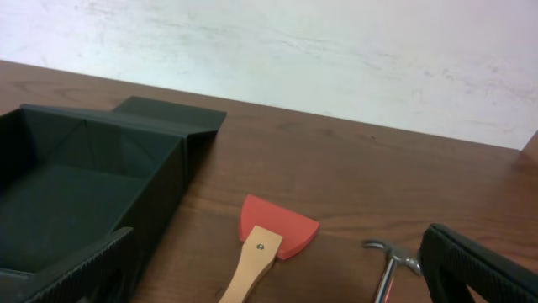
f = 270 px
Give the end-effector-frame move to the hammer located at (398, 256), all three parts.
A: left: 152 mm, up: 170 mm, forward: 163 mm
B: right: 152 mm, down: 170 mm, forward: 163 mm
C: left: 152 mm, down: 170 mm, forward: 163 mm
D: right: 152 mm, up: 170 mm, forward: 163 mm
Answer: B
